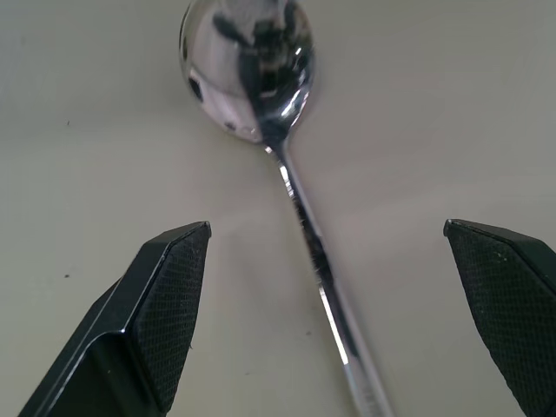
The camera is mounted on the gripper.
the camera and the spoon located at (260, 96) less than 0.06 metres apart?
no
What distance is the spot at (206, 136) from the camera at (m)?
~0.122 metres
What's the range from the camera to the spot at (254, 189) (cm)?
~12.2 centimetres
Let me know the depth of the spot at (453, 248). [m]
~0.099 metres
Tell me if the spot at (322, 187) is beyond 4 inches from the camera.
yes
